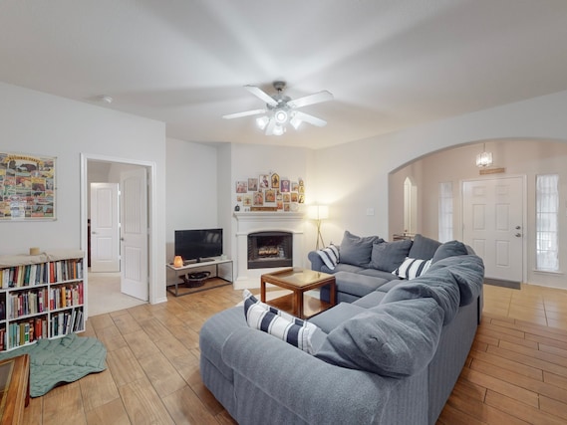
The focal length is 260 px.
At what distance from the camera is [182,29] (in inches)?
69.1

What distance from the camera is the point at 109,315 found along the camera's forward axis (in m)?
3.19

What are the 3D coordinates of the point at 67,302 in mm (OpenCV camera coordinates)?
(-2267, 939, 2656)

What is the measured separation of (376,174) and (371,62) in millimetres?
2401

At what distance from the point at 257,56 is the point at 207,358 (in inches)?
91.5

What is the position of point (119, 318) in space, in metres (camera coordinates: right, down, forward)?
(-2.01, 1.29, 3.11)

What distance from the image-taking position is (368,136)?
14.4 ft

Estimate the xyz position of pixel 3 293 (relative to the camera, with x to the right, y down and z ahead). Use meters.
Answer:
(-2.58, 0.74, 2.33)

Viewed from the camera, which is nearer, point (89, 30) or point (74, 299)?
point (89, 30)

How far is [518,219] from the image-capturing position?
4615mm

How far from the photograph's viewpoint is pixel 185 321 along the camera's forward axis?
299cm

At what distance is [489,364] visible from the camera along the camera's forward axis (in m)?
2.22

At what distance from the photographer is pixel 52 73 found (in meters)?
2.30

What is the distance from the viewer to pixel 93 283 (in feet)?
14.7

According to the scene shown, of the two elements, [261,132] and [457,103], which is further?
[261,132]

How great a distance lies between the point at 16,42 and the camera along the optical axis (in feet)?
6.17

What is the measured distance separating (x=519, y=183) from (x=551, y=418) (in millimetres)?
4229

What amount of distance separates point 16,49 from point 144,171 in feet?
5.82

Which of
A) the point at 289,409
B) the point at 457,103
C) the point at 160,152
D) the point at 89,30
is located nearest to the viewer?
the point at 289,409

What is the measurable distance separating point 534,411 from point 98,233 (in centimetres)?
688

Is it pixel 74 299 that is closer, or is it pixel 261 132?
pixel 74 299

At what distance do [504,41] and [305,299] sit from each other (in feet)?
10.2

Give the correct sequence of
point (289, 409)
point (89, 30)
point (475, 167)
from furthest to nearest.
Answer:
point (475, 167), point (89, 30), point (289, 409)
